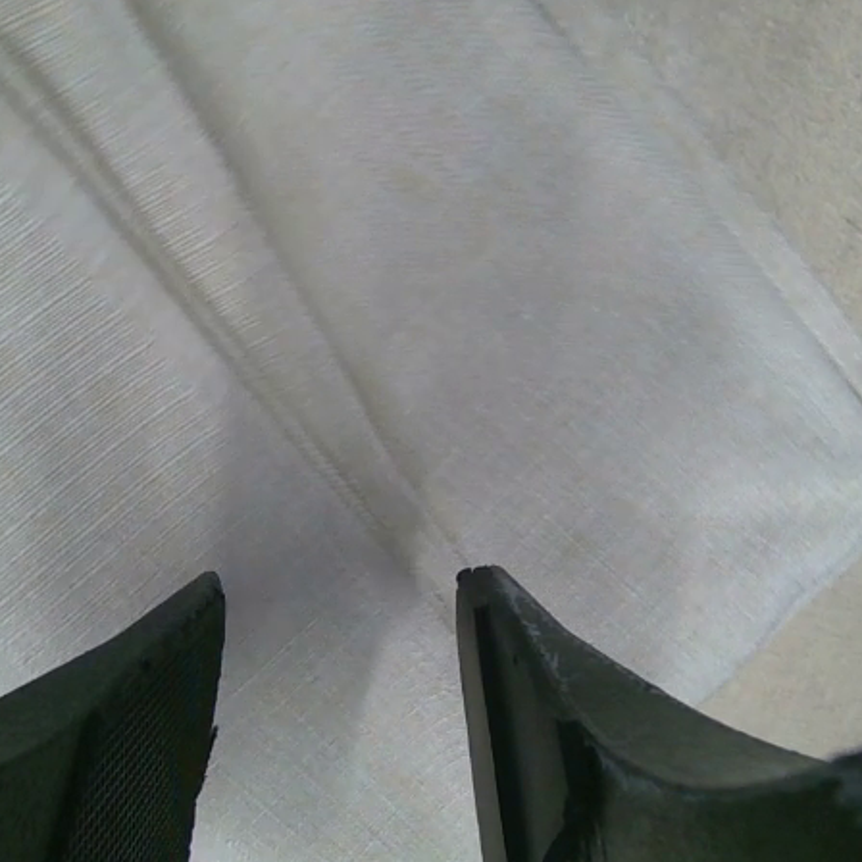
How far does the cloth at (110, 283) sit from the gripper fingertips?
approx. 6.9 cm

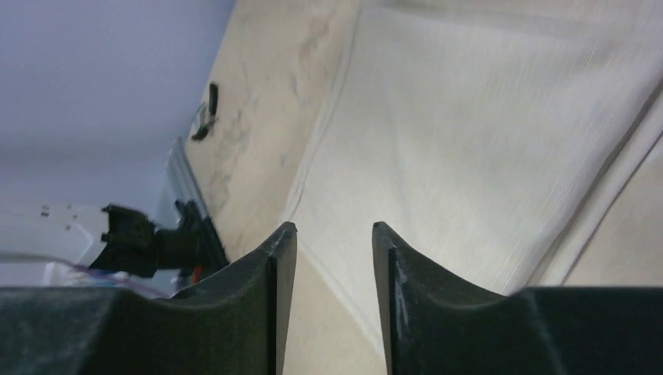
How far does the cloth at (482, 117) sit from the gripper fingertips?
approx. 14.6 cm

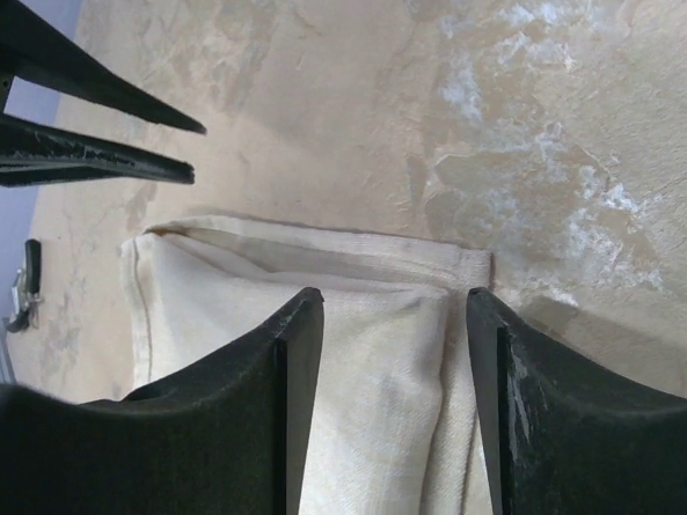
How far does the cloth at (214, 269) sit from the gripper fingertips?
approx. 14.6 cm

